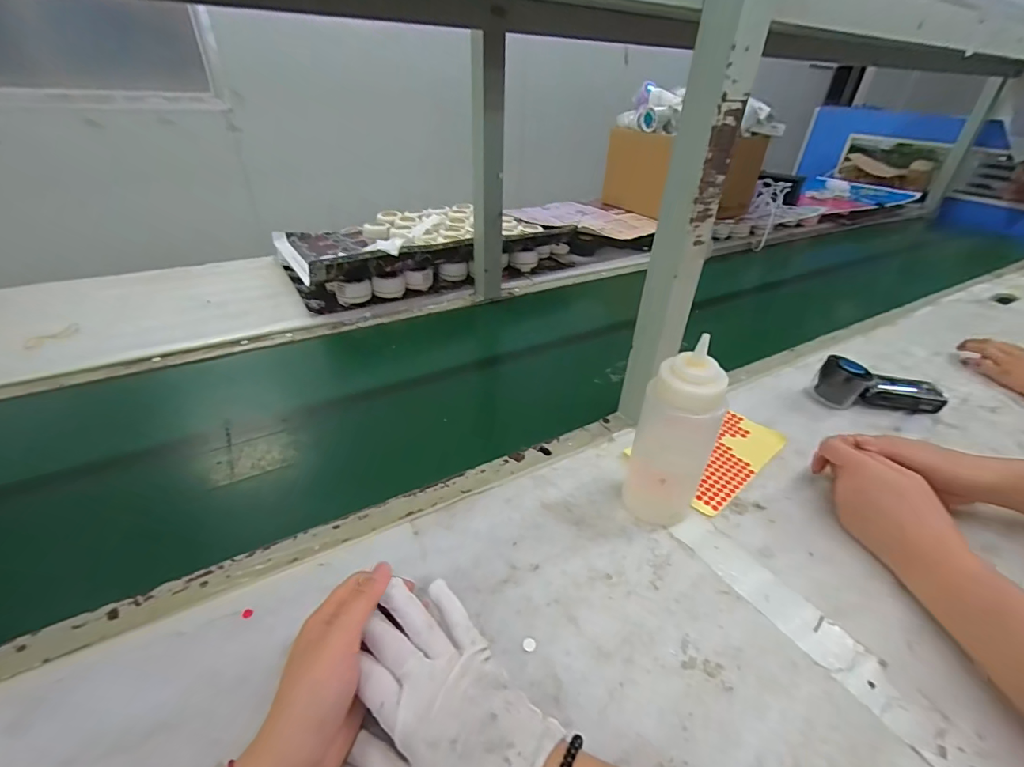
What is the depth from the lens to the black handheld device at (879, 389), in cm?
61.2
